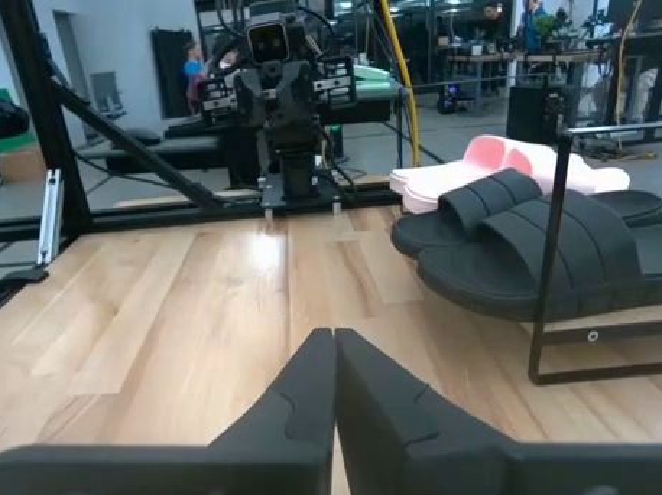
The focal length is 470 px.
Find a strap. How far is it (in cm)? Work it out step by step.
Position in the image: (486, 196)
Opposite edges: (447, 222), (525, 175)
Size in pixels = √((525 − 447)² + (222 − 175)²) = 91 px
Actual size ≈ 8.1 cm
Depth = focal length × actual size / size in pixels = 470 × 8.1 / 91 = 41.8 cm
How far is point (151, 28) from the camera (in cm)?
519.2
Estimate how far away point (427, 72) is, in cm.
562.5
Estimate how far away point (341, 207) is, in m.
0.747
